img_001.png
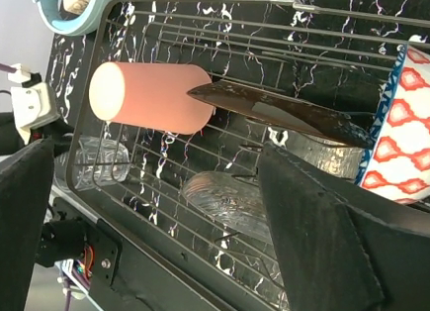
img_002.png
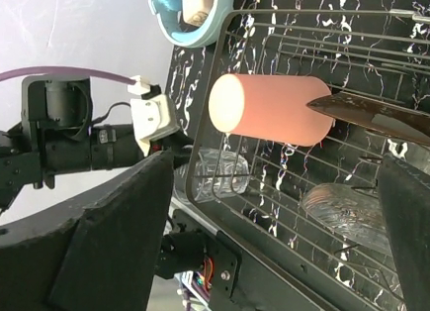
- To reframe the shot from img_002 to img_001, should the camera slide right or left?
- Right
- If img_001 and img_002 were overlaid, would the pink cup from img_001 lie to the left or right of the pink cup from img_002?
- Left
